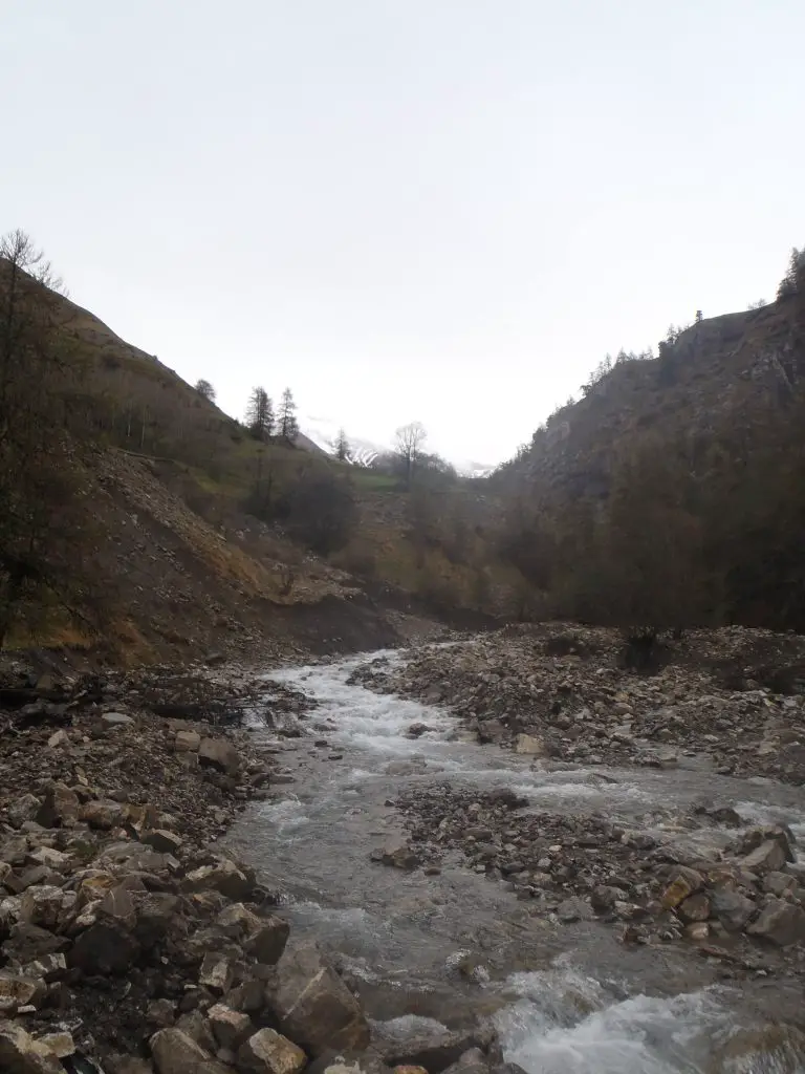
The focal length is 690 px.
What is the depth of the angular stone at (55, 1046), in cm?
439.5
